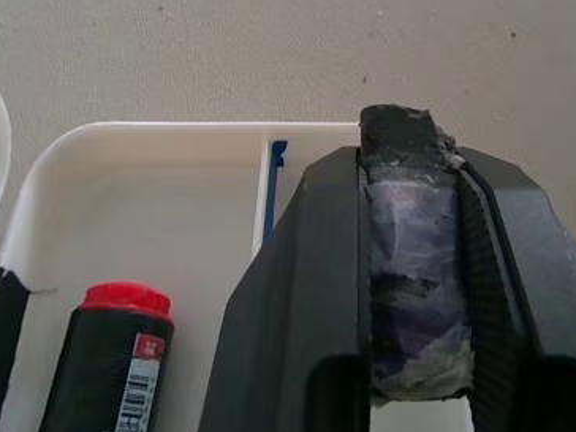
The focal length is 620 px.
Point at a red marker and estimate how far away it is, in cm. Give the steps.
Location: (103, 378)
Opposite edges: (51, 386), (152, 409)
Size in pixels = √((152 - 51)² + (409 - 386)²) = 104 px
Actual size ≈ 2.2 cm
Distance from the camera = focal length · actual size / size in pixels = 620 · 2.2 / 104 = 13.1 cm
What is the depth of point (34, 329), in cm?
15.4
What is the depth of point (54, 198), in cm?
16.7
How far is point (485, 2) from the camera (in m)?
0.209
